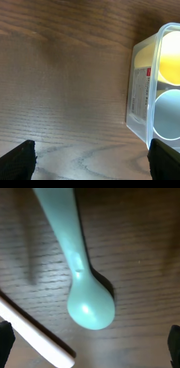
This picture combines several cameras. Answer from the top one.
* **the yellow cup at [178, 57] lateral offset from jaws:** 0.136 m to the right
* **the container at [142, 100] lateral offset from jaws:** 0.074 m to the right
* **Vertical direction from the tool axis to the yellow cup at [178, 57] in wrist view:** up
